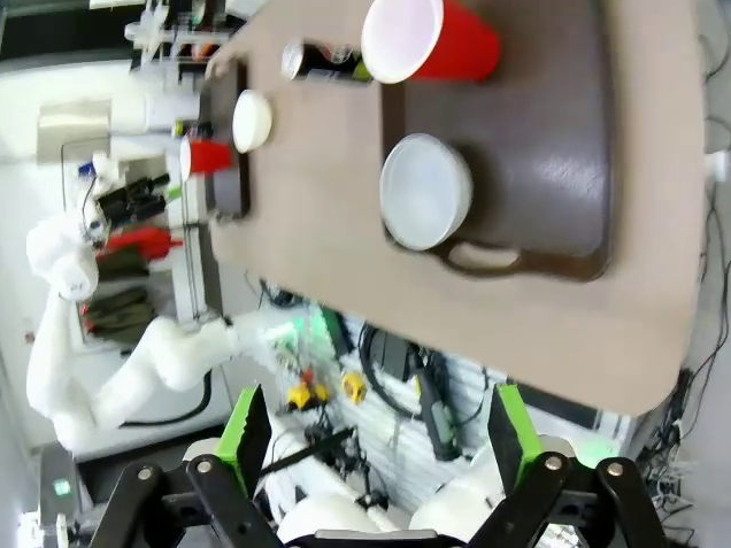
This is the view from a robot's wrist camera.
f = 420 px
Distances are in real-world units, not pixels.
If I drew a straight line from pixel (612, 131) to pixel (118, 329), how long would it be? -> Approximately 14.2 feet.
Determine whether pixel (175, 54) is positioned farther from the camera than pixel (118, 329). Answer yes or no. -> No.
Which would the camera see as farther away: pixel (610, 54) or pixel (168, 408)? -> Pixel (168, 408).
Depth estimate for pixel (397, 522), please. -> Approximately 2.8 feet.
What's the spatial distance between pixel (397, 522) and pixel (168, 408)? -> Approximately 13.5 feet.
